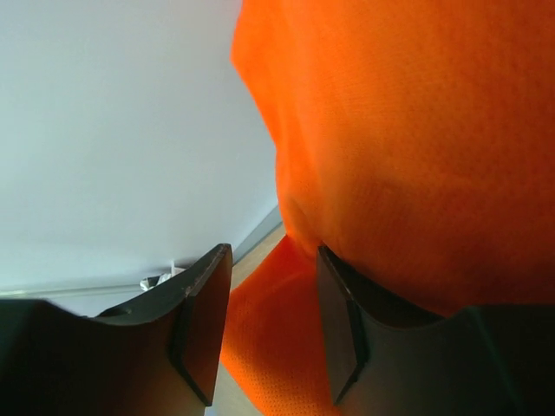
1. How far across, left or right, is the orange cloth near (408, 110) from the jaws, in mm?
38 right
2. please estimate depth for the orange cloth near (408, 110)
Report lengths in mm. Number only.
92
